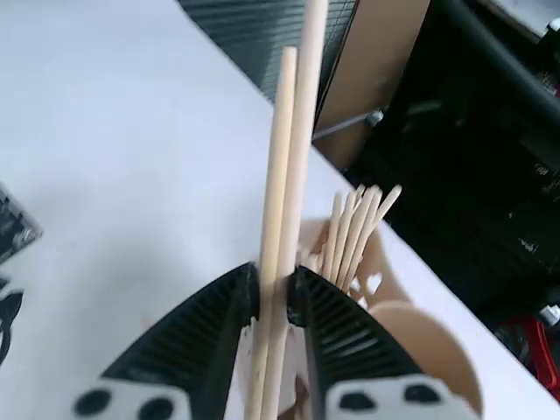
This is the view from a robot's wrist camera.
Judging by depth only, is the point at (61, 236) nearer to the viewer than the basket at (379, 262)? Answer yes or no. No
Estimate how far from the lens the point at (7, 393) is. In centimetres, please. 28.0
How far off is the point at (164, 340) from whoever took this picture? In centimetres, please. 9.3
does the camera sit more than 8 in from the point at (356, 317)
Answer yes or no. No
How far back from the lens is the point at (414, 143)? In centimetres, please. 73.5
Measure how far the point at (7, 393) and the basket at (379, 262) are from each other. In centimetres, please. 28.5
